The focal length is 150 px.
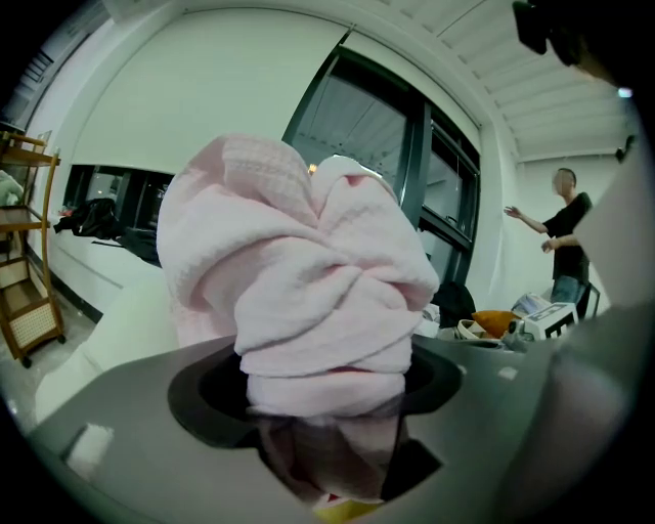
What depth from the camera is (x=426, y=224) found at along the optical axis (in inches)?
40.45

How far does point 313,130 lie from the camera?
8.248ft

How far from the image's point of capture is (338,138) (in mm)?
2622

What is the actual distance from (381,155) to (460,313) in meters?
3.235

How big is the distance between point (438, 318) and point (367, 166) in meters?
3.398

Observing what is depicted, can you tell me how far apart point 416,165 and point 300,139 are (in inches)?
114.55

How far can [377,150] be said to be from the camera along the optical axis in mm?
2678

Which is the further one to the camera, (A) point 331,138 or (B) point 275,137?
(A) point 331,138

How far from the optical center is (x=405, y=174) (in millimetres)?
971

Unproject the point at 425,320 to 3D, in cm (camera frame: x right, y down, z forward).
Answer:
(55.3, 34.3, 76.1)

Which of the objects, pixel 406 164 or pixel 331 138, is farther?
pixel 331 138

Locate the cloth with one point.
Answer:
(306, 288)

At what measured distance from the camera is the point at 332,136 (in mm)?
2608

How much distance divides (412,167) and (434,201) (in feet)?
2.330

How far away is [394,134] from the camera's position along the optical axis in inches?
83.70

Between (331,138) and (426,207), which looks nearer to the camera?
(426,207)

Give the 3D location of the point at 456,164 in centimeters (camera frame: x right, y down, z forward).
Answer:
(126.3, -94.4, 110.1)

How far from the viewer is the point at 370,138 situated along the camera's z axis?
239.7 cm
